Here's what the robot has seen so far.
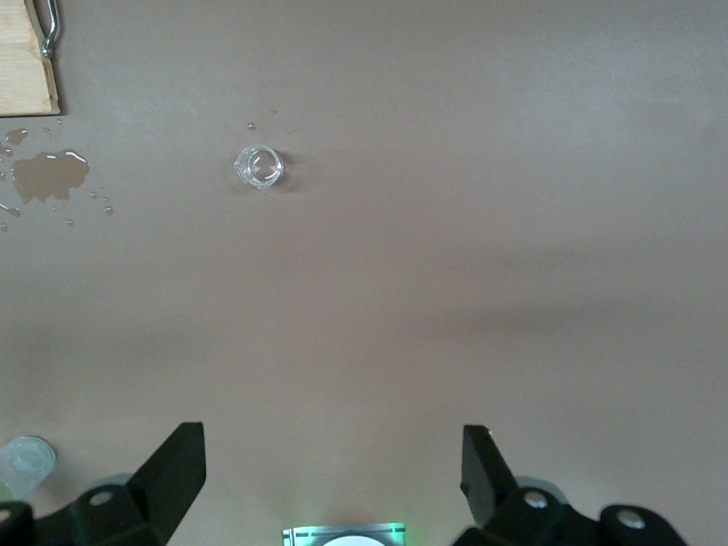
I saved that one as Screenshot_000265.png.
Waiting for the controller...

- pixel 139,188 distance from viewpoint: 55.8 centimetres
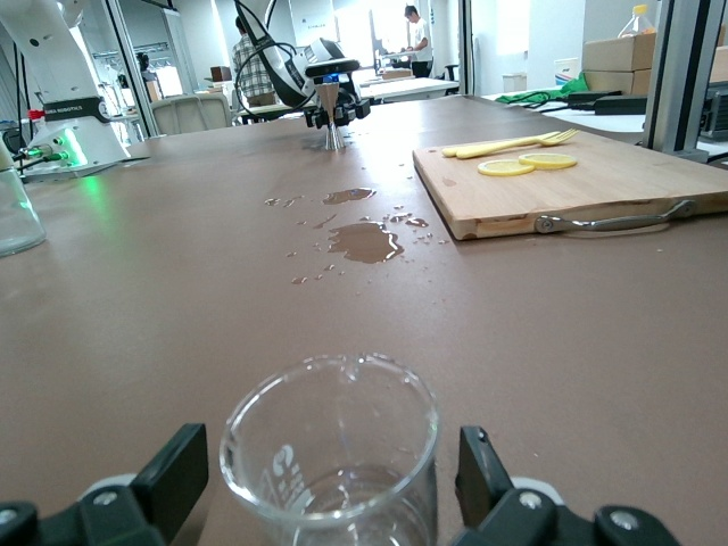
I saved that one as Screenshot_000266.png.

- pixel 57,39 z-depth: 87.6 centimetres
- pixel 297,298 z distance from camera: 28.9 centimetres
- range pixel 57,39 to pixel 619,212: 106.7 centimetres
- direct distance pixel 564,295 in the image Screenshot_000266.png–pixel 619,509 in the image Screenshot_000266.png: 16.6 centimetres
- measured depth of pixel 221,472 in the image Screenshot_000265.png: 66.9 centimetres
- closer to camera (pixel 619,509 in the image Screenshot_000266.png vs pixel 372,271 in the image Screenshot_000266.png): pixel 619,509 in the image Screenshot_000266.png
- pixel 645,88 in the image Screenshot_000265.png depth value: 55.0 centimetres
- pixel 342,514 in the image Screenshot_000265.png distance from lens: 69.7 centimetres
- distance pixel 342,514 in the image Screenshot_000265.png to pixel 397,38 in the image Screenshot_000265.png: 69.2 centimetres
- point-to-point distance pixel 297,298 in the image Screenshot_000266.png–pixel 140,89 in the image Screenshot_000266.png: 164.3 centimetres
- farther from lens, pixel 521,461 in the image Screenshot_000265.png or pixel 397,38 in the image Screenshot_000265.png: pixel 521,461 in the image Screenshot_000265.png
